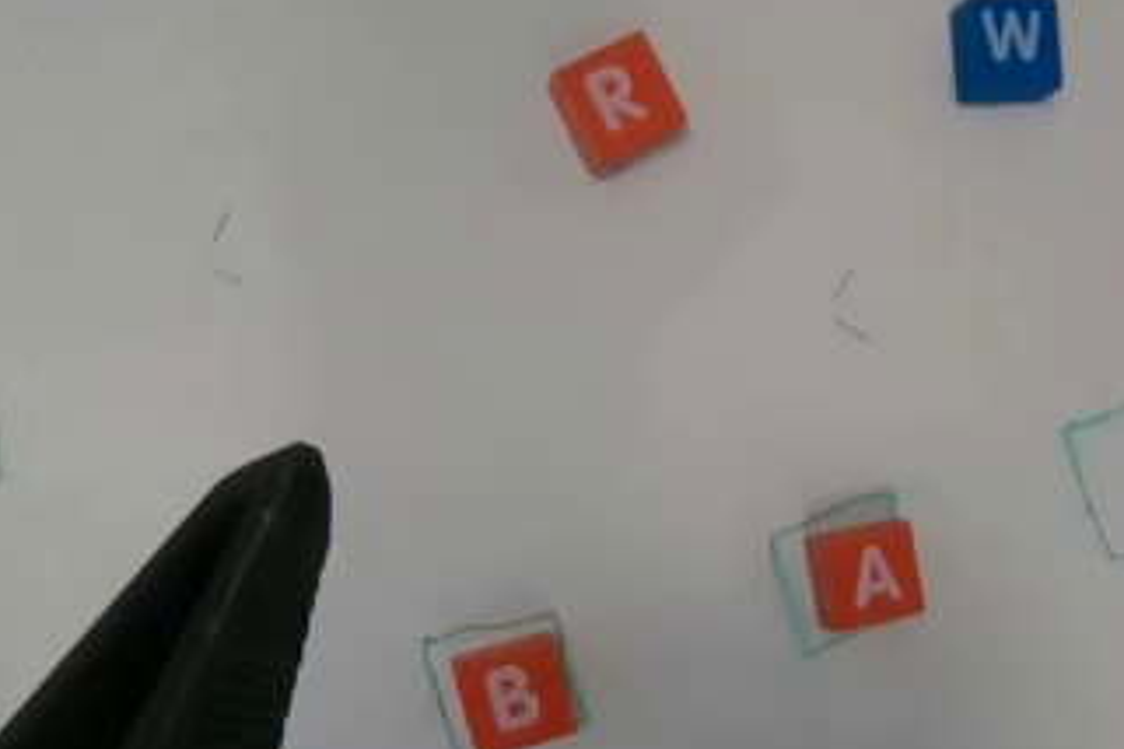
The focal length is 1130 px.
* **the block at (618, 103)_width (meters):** 0.032
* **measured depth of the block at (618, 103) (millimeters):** 322
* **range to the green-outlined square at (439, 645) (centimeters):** 33.0
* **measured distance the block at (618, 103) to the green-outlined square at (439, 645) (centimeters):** 16.4
